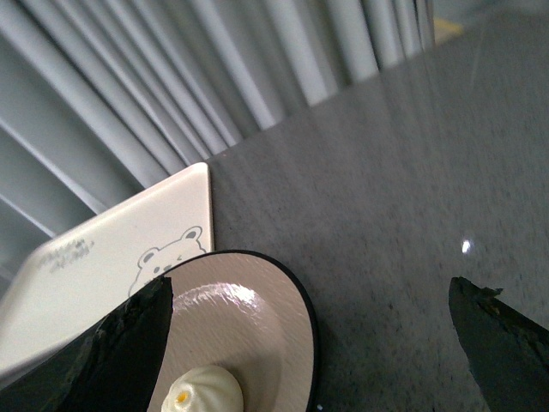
Q: Could you tell me how far to the left or right the plate seen at (243, 318) is from the fingers in meters?
A: Left: 0.035 metres.
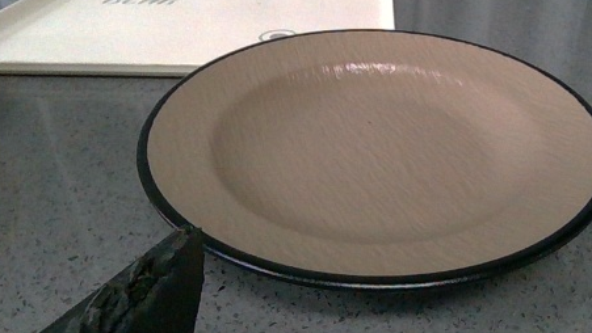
Q: Could you tell me how far to the left or right the plate seen at (365, 159) is from the fingers in meters?
A: Left: 0.006 metres.
